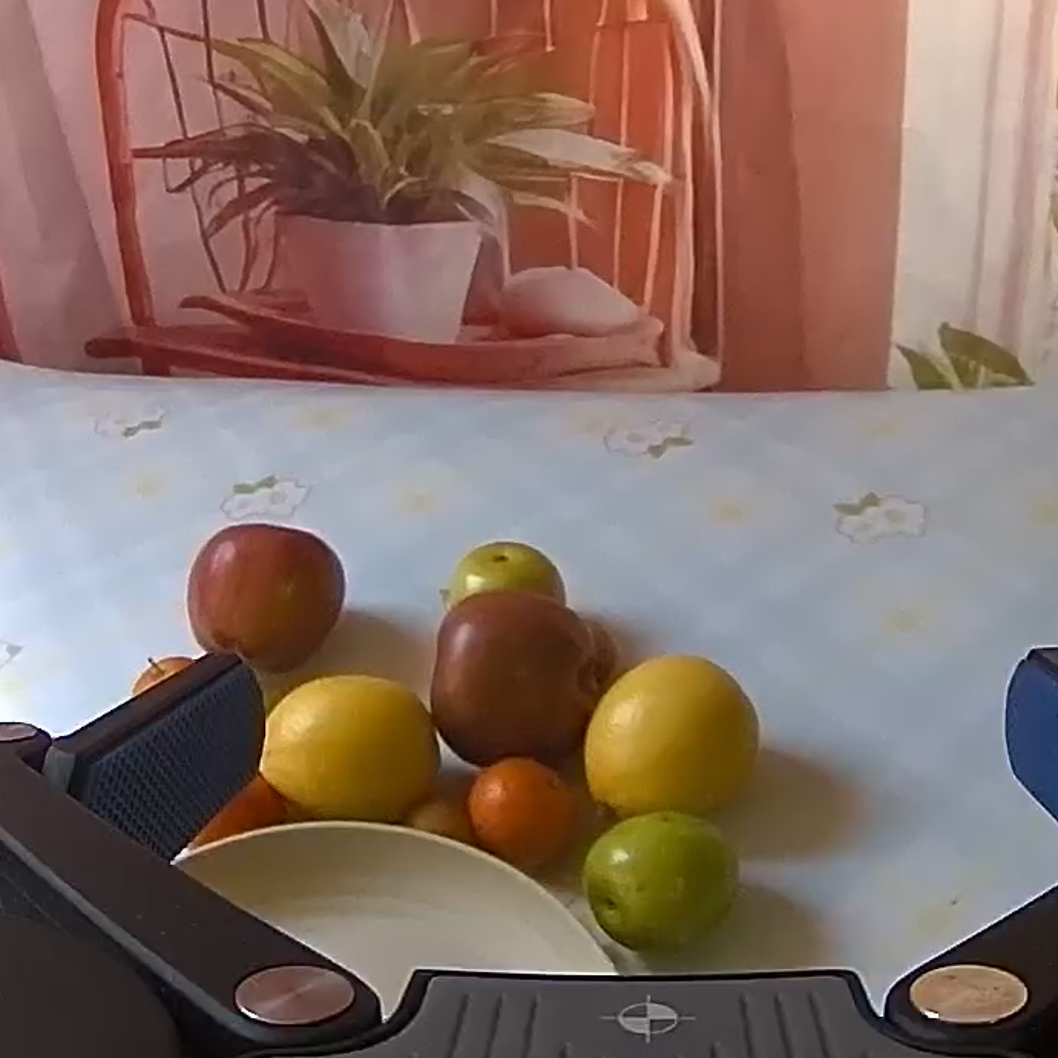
Input: What's nearer the camera in this picture, the green fruit seen at 661,880 or the floral tablecloth seen at 995,548?
Output: the green fruit
Input: What's nearer the camera in this picture, the red apple seen at 262,597 or the cream plate seen at 397,900?
Output: the cream plate
Input: Estimate the darker apple seen at 520,678's real width, not how big it looks in the image. Round it.
Output: roughly 2 inches
Input: How far from the camera would you say the darker apple seen at 520,678 is? Round it.
Output: roughly 15 inches
